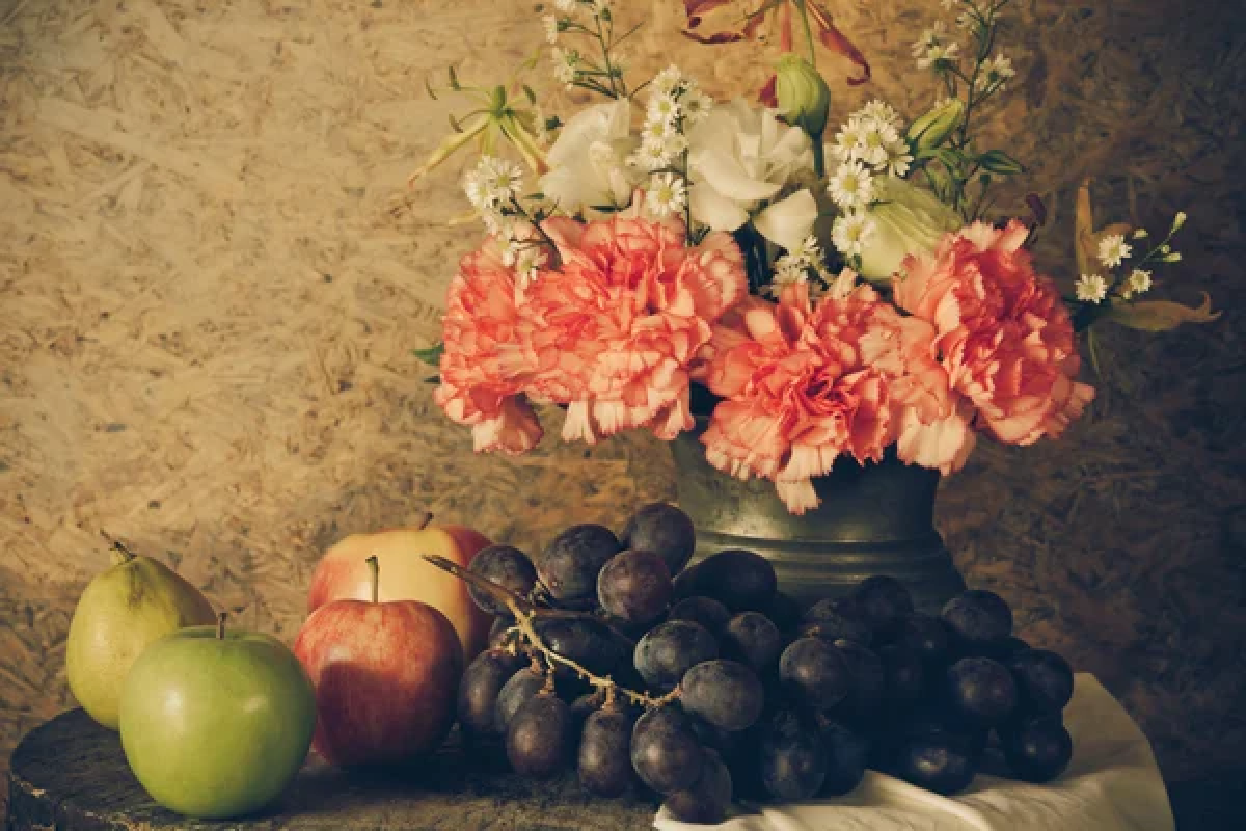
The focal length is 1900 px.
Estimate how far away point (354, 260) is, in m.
1.038
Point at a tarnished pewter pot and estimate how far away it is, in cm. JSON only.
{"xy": [827, 532], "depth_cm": 82.4}
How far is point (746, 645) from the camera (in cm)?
73.7
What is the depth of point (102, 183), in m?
1.013
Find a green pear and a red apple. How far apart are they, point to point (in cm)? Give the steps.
Green pear: at (125, 626), depth ≈ 80.9 cm
Red apple: at (381, 678), depth ≈ 76.6 cm
Gap across the image ≈ 11.5 cm
Depth gap = 80.9 - 76.6 = 4.3 cm
Distance = √(gap across the image² + depth gap²) = √(11.5² + 4.3²) = 12.3 cm
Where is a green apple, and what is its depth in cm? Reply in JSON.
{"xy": [217, 721], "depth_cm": 70.8}
